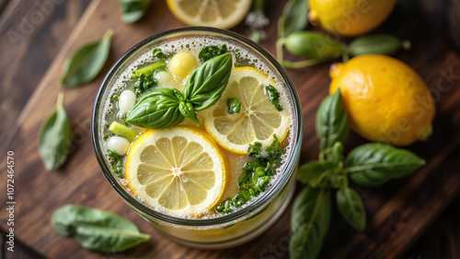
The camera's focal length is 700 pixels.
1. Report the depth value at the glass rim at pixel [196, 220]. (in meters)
0.372 meters
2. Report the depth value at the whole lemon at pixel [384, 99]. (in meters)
0.437 meters
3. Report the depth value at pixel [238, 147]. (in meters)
0.389 meters
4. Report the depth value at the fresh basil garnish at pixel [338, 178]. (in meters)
0.460 meters
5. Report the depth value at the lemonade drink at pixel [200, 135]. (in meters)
0.384 meters
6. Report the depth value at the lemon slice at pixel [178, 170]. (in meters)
0.387 meters
